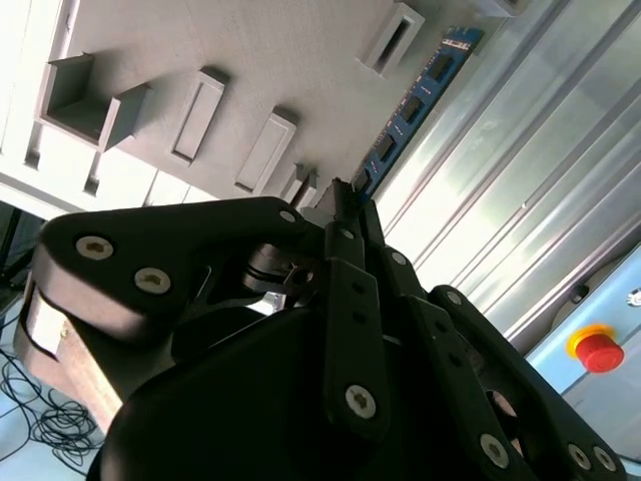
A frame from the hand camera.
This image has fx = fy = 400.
foreground pick, the point at <194, 230> vs the ribbed worktop near <521, 191>	The point at <194, 230>.
the point at <363, 16> camera distance	21.9 cm.
distance camera to the point at <152, 232>	8.5 cm.
depth reading for the point at <146, 337>	7.1 cm.
d(the ribbed worktop near <521, 191>, the point at <113, 69>)	27.8 cm.
measured depth of the point at <430, 334>	9.2 cm.
Distance (the point at <152, 232>, the point at <194, 230>)	1.0 cm.
